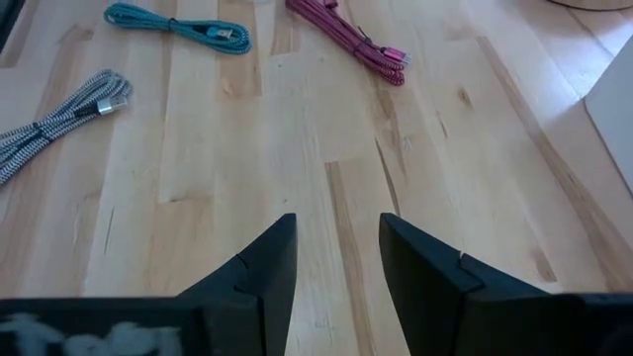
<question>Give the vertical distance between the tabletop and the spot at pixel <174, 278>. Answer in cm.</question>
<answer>~0.0 centimetres</answer>
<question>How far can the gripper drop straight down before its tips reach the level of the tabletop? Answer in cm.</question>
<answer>~11.3 centimetres</answer>
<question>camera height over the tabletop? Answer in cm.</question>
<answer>~21.9 centimetres</answer>
